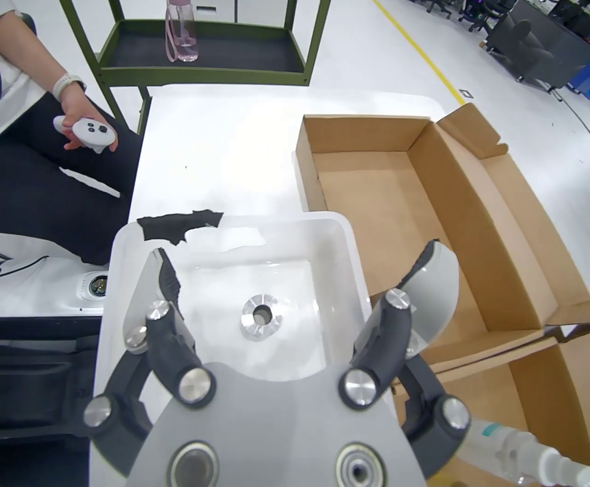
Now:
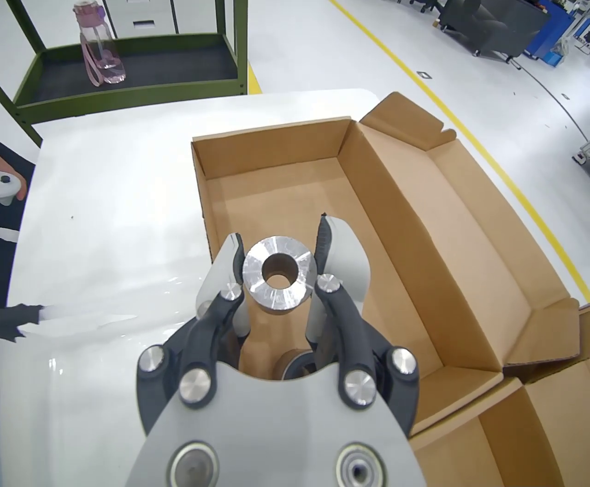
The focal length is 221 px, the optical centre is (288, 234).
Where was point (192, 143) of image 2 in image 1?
[304, 119]
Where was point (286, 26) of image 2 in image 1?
[336, 28]
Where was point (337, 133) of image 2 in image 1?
[413, 131]
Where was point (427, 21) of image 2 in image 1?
[473, 41]
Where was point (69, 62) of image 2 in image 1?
[143, 36]
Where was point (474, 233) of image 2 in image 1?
[518, 234]
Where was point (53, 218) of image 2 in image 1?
[168, 165]
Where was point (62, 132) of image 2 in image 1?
[170, 95]
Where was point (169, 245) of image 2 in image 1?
[269, 201]
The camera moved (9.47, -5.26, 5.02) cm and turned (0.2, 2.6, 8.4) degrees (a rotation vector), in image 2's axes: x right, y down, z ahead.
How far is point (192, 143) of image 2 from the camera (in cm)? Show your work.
Same point in image 1: (304, 119)
Lens distortion: small
With the camera's turn undone = (304, 119) rotated by (-0.2, -2.6, -8.4) degrees = (277, 120)
Shift in x = 277 - 192 = 85 px
Pixels from centre = 277 - 288 = -11 px
Depth = (focal length * move right - pixels from centre * move ahead) / shift = (221 * 9.47 - (-11) * 5.02) / 85 = (2092.87 - (-55.22)) / 85 = 2148.09 / 85 = 25.3 cm
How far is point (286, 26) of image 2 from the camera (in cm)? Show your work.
Same point in image 1: (336, 28)
Lens distortion: too large to triangulate
Depth ≈ 188.2 cm
